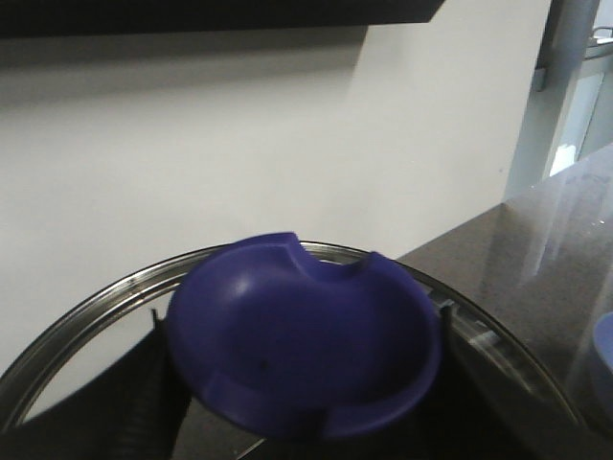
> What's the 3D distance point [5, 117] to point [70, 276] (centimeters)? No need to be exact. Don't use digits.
eleven centimetres
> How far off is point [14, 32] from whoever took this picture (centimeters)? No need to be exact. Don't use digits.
twenty centimetres
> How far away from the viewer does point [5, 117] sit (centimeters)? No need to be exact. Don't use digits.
twenty-six centimetres
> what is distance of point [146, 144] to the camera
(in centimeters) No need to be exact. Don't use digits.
thirty-two centimetres
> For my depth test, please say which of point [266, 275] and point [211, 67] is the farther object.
point [211, 67]
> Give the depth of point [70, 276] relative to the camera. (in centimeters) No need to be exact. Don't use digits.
thirty-two centimetres
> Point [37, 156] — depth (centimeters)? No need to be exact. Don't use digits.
twenty-eight centimetres
